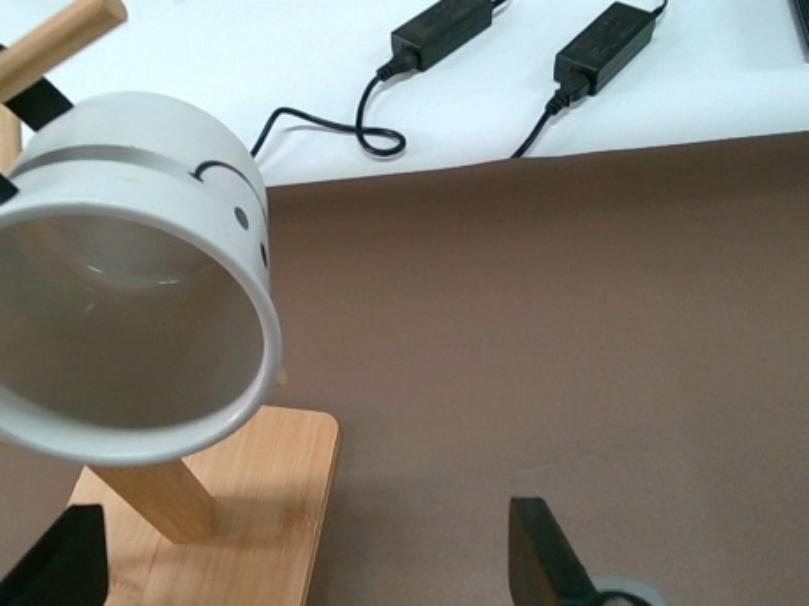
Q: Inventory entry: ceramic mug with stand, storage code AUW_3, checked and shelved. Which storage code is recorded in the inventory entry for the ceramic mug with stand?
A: The recorded storage code is AUW_3.
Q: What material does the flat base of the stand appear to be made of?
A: The base of the stand appears to be made of wood or bamboo.
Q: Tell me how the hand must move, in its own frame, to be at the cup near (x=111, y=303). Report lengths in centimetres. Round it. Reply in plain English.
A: About 7 centimeters to the left, 4 centimeters up and 7 centimeters forward.
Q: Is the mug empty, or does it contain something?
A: The mug appears to be empty.
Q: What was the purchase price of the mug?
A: The photo cannot show this.
